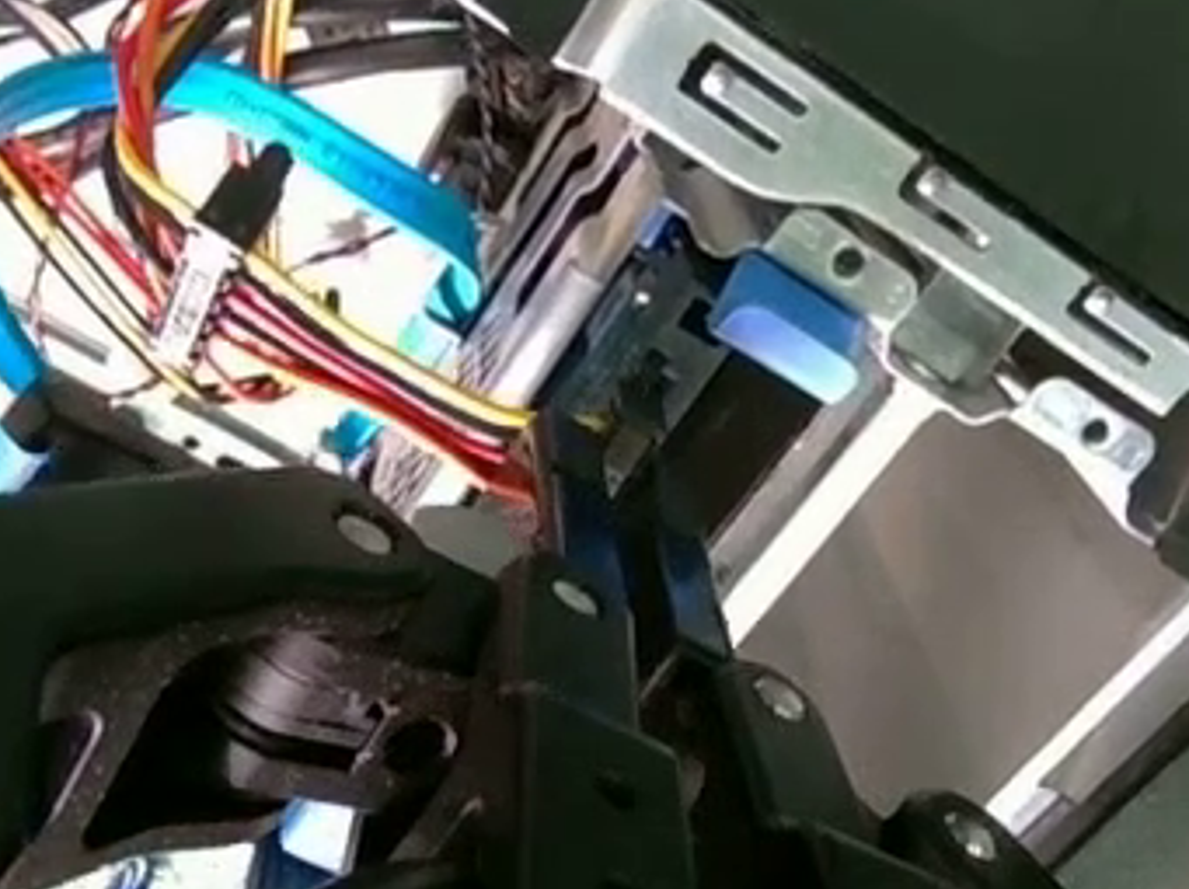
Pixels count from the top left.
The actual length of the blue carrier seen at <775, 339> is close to 1.7cm.
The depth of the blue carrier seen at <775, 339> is 15.1cm.
